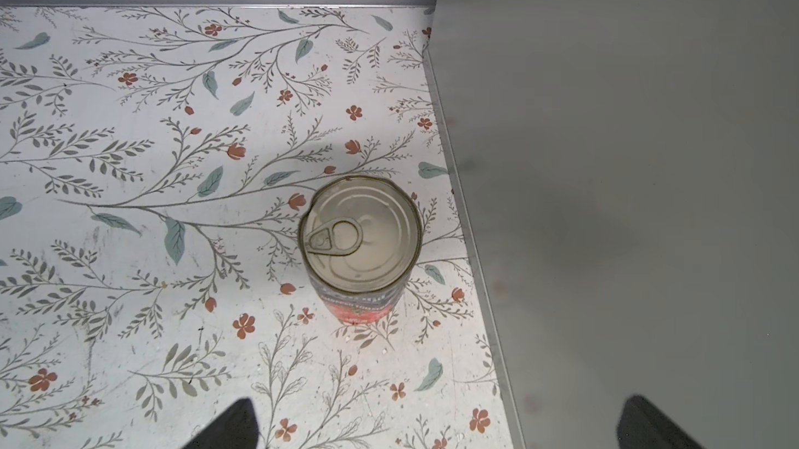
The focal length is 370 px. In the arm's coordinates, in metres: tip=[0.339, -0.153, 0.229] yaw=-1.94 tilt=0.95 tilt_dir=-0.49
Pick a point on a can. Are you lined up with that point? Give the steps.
Can: pixel (359, 226)
Spot straight below the gripper: (388, 414)
Offset right in the picture ≈ -0.029 m
Offset up in the picture ≈ 0.096 m
Picture right, in the arm's axes = (cos(yaw), sin(yaw)) = (cos(-1.94), sin(-1.94)) = (-0.361, -0.933)
Picture up, in the arm's axes = (-sin(yaw), cos(yaw)) = (0.933, -0.361)
Move = offset right × picture right + offset up × picture up = -0.029 × (-0.361, -0.933) + 0.096 × (0.933, -0.361) = (0.100, -0.008) m
New position = tip + move = (0.339, -0.153) + (0.100, -0.008) = (0.439, -0.161) m
Distance to move = √(0.100² + (-0.008)²) = 0.100 m
Lined up (within 0.02 m)? 0.100 ≥ 0.02, so no
